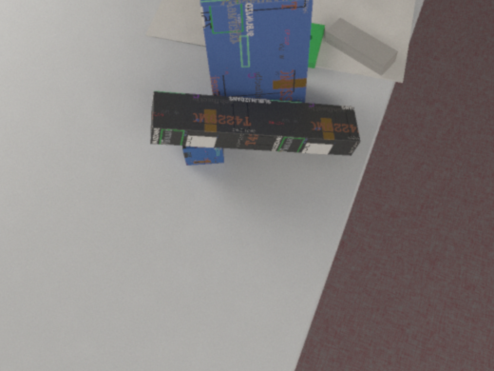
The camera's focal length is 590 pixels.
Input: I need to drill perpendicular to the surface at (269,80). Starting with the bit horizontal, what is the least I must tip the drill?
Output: approx. 0 degrees
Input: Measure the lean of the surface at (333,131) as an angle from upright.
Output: approx. 76 degrees
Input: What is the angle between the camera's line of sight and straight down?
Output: approx. 28 degrees
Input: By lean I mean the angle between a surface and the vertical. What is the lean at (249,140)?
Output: approx. 0 degrees
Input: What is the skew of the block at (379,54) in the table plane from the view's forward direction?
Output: approx. 45 degrees
